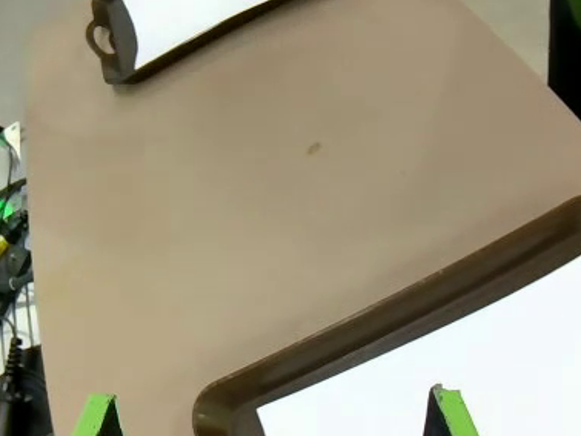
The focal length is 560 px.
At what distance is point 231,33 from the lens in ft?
2.340

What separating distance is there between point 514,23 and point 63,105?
1551mm

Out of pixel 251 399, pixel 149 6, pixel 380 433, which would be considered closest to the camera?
pixel 380 433

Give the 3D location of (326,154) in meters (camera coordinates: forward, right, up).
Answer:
(0.557, 0.036, 0.064)

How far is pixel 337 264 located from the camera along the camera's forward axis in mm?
490

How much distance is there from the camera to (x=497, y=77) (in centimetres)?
53.7

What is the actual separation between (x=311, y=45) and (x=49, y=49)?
19.77 inches

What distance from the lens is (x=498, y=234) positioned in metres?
0.454

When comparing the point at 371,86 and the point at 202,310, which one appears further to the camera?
the point at 371,86

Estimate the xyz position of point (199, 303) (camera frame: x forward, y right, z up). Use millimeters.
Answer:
(517, -86, -81)

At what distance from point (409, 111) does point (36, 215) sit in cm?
47.5

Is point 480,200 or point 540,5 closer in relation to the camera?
point 480,200

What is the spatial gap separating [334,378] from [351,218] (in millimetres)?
151

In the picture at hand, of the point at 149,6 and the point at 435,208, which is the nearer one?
the point at 435,208

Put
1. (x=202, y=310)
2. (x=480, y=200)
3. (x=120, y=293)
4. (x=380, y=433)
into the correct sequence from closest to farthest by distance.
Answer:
1. (x=380, y=433)
2. (x=480, y=200)
3. (x=202, y=310)
4. (x=120, y=293)

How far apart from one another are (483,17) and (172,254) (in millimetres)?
1641

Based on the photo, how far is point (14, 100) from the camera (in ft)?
8.623

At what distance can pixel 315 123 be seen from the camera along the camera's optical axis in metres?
0.582

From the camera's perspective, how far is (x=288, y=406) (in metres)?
0.432

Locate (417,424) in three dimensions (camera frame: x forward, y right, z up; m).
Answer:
(0.393, 0.097, -0.155)

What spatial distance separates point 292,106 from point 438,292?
10.94 inches

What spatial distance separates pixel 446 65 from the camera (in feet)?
1.857

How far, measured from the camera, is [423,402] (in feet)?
1.311
